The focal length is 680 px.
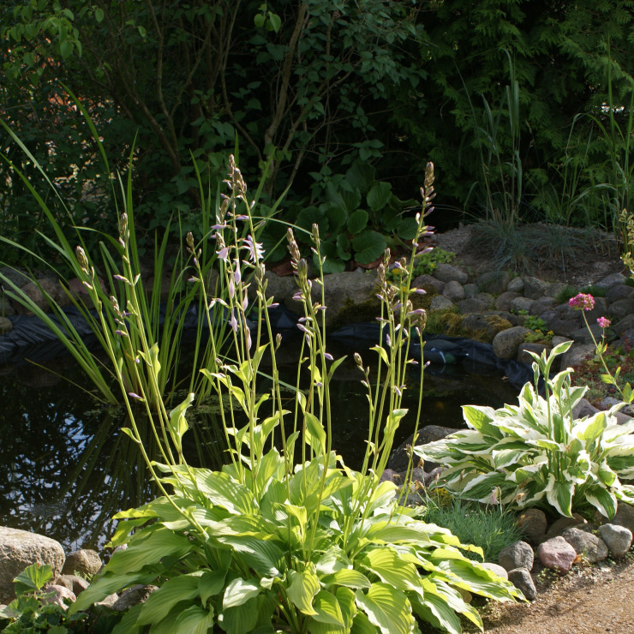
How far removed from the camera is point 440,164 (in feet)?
22.9

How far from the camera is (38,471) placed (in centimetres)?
338

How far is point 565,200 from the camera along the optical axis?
6758mm

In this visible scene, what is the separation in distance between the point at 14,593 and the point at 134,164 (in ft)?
16.9

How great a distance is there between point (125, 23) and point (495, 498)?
4551mm

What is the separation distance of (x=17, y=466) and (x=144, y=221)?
4.01 m

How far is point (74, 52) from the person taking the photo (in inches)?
223

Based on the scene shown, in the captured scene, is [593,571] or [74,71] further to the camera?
[74,71]

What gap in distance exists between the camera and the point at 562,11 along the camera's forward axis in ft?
22.3

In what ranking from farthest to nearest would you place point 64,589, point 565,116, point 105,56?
point 565,116, point 105,56, point 64,589

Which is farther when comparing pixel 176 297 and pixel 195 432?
pixel 176 297

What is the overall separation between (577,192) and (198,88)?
3908 millimetres

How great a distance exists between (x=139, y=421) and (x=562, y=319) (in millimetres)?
3098

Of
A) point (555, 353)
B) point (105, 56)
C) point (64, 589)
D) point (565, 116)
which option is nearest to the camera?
point (64, 589)

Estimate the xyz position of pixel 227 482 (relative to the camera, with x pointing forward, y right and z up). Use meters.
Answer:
(1.74, -0.23, -0.43)

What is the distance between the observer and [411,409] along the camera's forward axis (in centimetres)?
420

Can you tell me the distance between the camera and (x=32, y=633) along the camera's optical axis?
1.65 metres

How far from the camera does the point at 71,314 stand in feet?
19.5

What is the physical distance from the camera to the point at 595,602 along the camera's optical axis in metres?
1.92

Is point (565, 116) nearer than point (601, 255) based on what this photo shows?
No

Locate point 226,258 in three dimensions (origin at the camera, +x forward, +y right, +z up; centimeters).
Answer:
(150, -20, 13)

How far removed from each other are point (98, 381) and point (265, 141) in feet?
11.9

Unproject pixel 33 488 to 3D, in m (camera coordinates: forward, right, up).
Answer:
(3.20, -1.34, -0.81)
